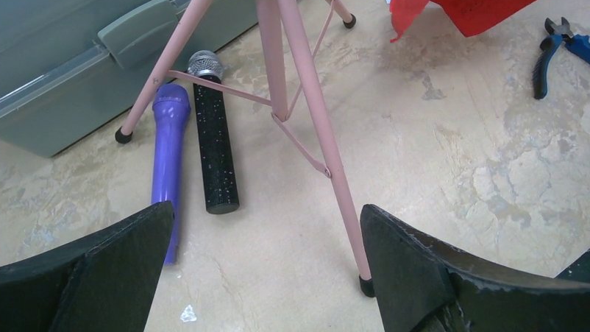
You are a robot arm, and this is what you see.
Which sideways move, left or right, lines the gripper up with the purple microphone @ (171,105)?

Left.

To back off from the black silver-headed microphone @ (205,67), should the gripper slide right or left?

Right.

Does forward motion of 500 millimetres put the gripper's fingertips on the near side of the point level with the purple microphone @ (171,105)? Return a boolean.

False

